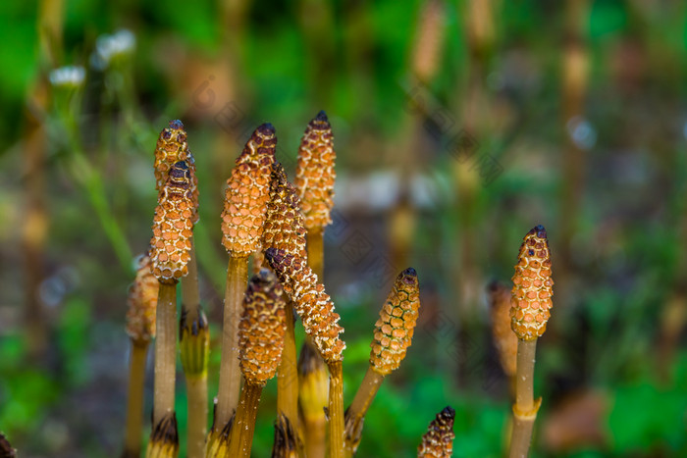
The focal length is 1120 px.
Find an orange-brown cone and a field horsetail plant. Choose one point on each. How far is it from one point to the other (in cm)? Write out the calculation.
Orange-brown cone: at (248, 193), depth ≈ 23.5 cm
Field horsetail plant: at (239, 250), depth ≈ 24.2 cm
Difference in the image plane ≈ 1.2 cm
Depth difference = 24.2 − 23.5 = 0.7 cm
Straight-line distance = √(difference in the image plane² + depth difference²) = √(1.2² + 0.7²) = 1.4 cm
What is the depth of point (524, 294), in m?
0.246
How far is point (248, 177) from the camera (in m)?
0.234
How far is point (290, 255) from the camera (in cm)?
24.0
